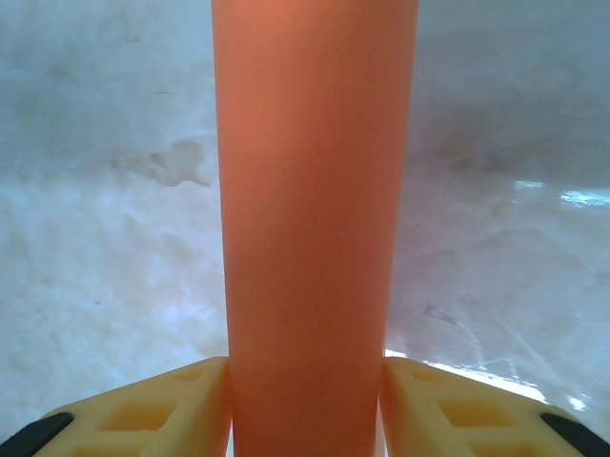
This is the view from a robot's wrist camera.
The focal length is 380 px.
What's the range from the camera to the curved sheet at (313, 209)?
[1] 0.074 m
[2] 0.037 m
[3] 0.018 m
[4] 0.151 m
[1] 0.074 m
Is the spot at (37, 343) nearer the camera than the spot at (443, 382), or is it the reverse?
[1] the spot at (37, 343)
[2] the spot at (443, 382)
[2] the spot at (443, 382)
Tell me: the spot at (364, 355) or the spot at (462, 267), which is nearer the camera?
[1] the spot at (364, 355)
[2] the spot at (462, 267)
[1] the spot at (364, 355)
